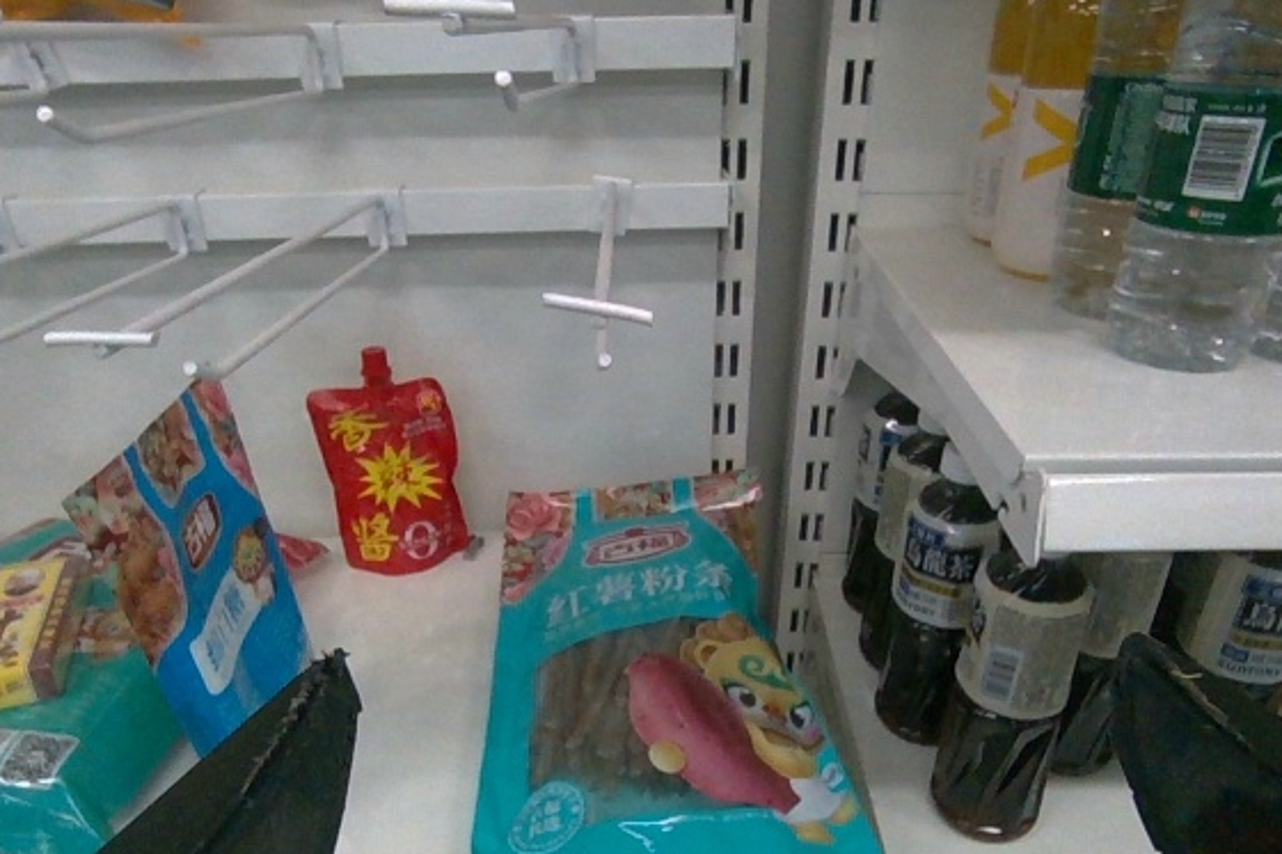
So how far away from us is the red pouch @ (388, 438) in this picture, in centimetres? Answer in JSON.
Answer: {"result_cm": 65.6}
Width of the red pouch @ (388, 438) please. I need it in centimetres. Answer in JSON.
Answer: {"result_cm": 9.3}
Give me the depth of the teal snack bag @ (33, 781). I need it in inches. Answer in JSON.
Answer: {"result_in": 17.8}
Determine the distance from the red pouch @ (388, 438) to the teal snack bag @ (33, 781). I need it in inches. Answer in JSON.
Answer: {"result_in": 11.7}
